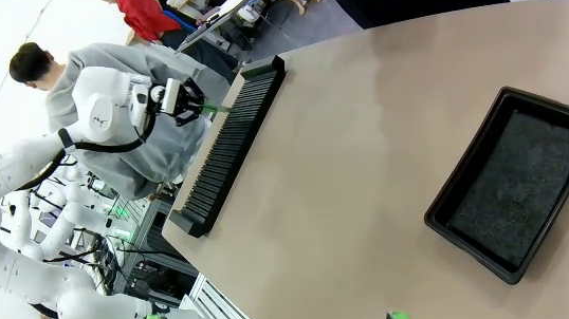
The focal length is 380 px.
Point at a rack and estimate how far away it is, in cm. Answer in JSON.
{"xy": [228, 142], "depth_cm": 94.5}
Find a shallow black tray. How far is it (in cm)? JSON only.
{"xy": [461, 163], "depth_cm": 38.0}
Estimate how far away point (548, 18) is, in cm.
35.2
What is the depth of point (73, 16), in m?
3.826
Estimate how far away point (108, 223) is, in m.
1.970
